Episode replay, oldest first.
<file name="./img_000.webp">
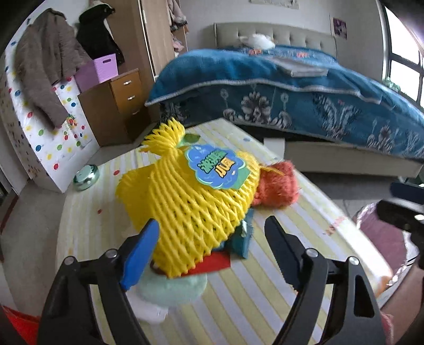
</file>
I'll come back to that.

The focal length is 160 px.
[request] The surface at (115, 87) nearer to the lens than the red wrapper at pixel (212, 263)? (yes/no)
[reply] No.
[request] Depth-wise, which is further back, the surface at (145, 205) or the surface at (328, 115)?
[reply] The surface at (328, 115).
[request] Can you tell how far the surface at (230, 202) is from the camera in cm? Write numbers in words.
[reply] Fourteen centimetres.
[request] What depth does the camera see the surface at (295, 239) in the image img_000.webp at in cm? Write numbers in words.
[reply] Eight centimetres.
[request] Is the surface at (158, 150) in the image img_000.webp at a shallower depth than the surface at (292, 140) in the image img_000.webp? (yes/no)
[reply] Yes.
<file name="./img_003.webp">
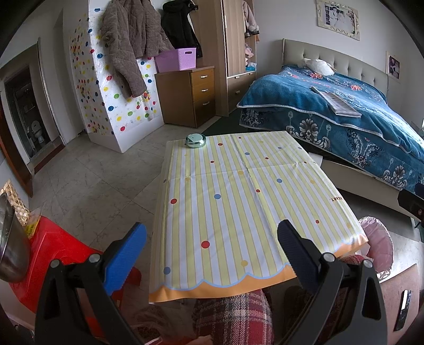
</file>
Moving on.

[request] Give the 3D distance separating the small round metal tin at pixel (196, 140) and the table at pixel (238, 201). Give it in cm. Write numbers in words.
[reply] Twenty-six centimetres.
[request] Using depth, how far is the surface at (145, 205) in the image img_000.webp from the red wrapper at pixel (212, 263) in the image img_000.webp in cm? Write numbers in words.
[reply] Nine centimetres.
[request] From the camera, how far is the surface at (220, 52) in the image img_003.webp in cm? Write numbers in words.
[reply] One hundred twenty-four centimetres.
